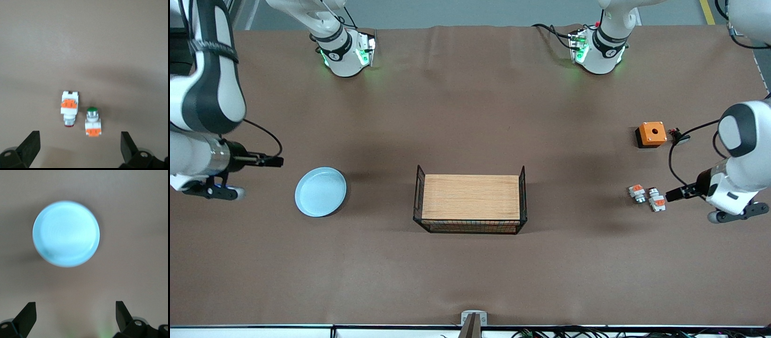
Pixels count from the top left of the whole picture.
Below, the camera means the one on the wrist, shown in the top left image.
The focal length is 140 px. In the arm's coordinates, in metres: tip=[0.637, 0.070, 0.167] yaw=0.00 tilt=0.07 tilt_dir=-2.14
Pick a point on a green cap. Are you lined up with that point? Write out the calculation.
Green cap: at (93, 123)
Going straight down, the gripper lands at: (87, 102)
Error right in the picture ≈ 0.014 m
Error up in the picture ≈ -0.044 m
Picture right, in the arm's axes = (cos(yaw), sin(yaw)) = (cos(0.00), sin(0.00)) = (1.000, 0.000)
Picture up, in the arm's axes = (-sin(yaw), cos(yaw)) = (0.000, 1.000)
Move = error right · picture right + error up · picture up = 0.014 · (1.000, 0.000) + (-0.044) · (0.000, 1.000) = (0.014, -0.044) m
Target = tip + move = (0.637, 0.070) + (0.014, -0.044) = (0.651, 0.026) m
Distance to move = √(0.014² + (-0.044)²) = 0.046 m
Lined up (within 0.02 m)? 0.046 ≥ 0.02, so no
